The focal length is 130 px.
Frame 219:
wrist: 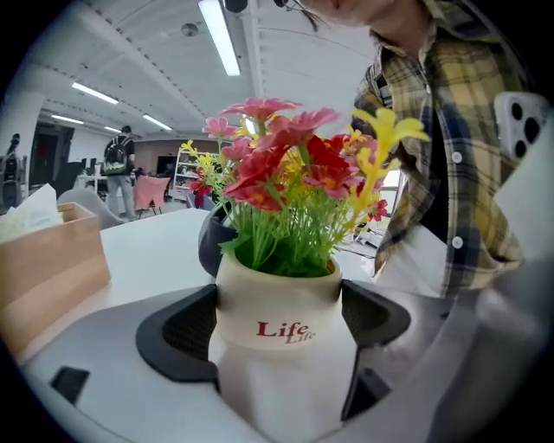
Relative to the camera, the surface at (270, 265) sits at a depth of 11 centimetres.
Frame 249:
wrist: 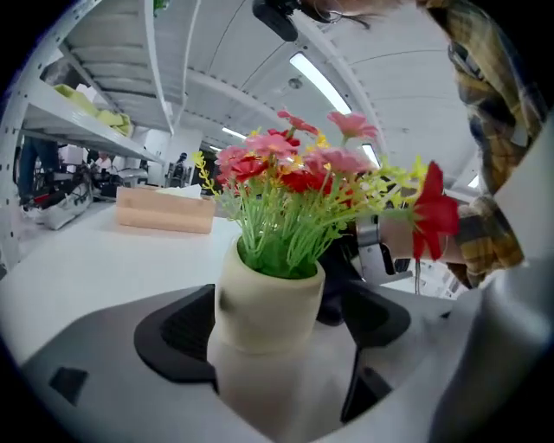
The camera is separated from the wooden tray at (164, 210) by 23 centimetres.
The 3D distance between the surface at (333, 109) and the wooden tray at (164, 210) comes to 305 centimetres.
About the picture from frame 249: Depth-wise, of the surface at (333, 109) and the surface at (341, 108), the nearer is the surface at (341, 108).
